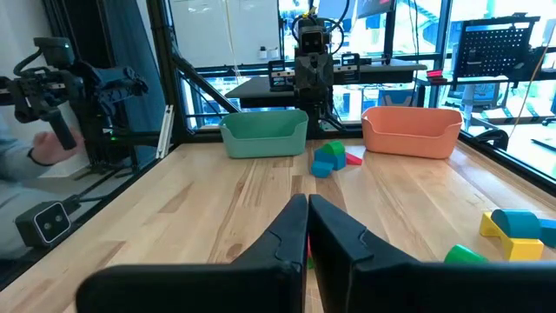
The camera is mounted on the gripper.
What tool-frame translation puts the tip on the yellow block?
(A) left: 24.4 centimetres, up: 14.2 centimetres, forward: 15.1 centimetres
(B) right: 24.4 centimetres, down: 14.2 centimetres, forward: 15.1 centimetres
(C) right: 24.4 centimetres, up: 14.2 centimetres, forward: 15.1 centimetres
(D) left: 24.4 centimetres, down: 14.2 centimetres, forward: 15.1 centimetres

(B)

